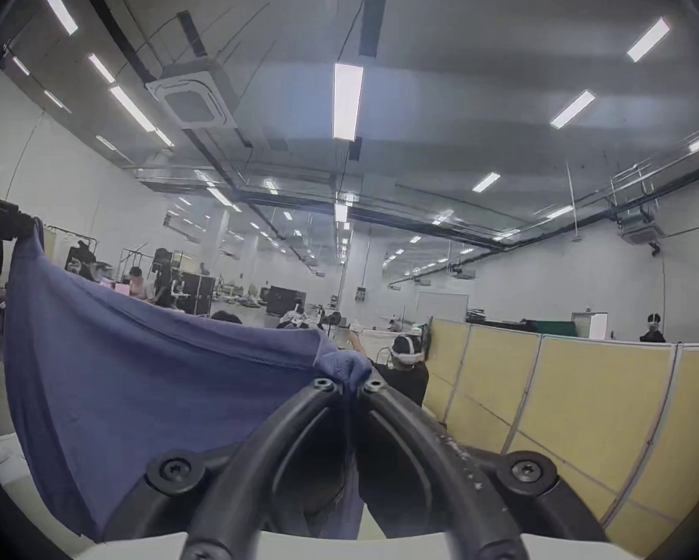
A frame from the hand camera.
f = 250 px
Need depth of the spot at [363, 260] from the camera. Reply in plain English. The depth of the spot at [363, 260] is 22.1ft.
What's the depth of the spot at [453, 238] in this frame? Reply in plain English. Along the camera's viewing axis, the spot at [453, 238] is 20.8ft out.
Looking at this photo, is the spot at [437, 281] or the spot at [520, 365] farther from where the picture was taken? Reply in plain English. For the spot at [437, 281] versus the spot at [520, 365], the deeper object is the spot at [437, 281].
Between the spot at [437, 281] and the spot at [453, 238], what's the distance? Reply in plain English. A straight line from the spot at [437, 281] to the spot at [453, 238] would be 7.1ft long.
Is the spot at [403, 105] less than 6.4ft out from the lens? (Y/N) N.
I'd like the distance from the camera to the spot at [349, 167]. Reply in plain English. The spot at [349, 167] is at a depth of 21.9ft.
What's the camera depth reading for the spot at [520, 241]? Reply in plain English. The spot at [520, 241] appears at a camera distance of 18.5ft.
